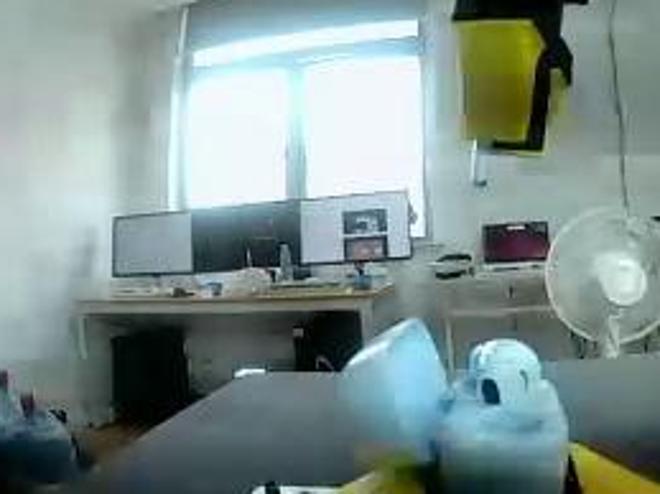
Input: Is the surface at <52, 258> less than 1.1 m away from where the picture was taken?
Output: no
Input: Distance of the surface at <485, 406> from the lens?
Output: That's 0.10 m.
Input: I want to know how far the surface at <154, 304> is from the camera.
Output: Approximately 2.51 m.
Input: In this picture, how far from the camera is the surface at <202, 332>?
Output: 3.02 m.
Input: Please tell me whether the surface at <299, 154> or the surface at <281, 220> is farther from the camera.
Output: The surface at <299, 154>, it's more distant.
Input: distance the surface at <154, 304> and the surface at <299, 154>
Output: Roughly 1.21 m.
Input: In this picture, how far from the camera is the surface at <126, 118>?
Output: Depth: 3.19 m.
